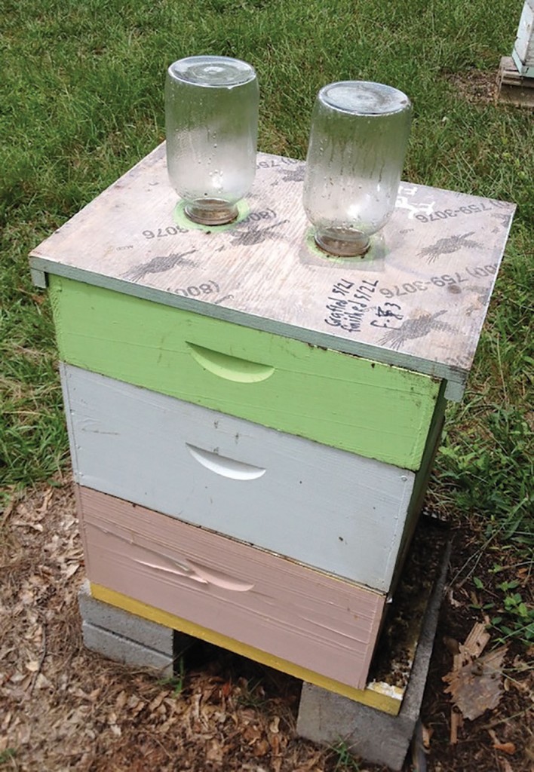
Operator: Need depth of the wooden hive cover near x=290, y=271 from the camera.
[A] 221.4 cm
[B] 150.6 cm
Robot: [B]
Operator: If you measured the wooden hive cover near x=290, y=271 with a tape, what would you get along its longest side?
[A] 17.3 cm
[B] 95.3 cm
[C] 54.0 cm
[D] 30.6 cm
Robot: [C]
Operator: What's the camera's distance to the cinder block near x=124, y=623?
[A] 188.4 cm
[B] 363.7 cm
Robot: [A]
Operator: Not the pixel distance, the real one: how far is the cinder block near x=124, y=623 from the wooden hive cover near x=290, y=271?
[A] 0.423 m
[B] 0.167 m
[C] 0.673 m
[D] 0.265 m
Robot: [C]
